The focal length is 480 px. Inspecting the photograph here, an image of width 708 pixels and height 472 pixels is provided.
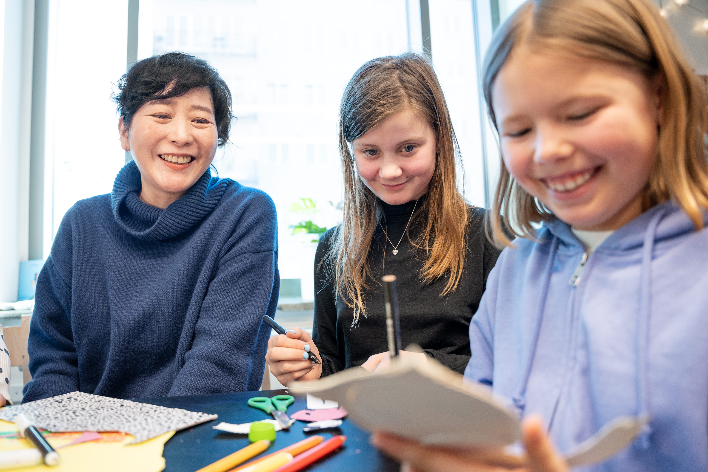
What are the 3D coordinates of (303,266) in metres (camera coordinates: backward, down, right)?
(-2.21, 0.14, -0.23)

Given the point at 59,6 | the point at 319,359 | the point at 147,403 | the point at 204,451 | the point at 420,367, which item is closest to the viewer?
the point at 420,367

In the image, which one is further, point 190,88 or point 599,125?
point 190,88

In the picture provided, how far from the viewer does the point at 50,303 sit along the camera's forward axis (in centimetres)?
112

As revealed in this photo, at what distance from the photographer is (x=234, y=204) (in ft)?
3.89

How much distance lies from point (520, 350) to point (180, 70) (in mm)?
970

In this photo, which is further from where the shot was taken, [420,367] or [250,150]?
[250,150]

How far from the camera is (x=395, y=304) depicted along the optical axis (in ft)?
1.41

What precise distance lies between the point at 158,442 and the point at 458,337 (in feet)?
1.97

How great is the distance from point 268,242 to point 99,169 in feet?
5.53

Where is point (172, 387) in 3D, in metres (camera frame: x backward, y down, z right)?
(-0.92, 0.29, -0.35)

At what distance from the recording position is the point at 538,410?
549 mm

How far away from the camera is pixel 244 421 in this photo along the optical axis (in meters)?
0.66

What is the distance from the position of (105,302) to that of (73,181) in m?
1.56

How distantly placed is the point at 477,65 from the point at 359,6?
0.78 m

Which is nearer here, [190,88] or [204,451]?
[204,451]

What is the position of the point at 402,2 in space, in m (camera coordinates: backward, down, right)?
(-2.80, -1.37, 0.28)

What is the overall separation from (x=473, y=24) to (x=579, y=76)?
105 inches

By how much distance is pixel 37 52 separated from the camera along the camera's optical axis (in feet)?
7.70

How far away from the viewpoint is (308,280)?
2.22 meters

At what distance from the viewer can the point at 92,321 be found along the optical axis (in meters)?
1.09

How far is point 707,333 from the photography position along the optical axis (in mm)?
454

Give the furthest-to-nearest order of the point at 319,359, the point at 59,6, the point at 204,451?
the point at 59,6, the point at 319,359, the point at 204,451
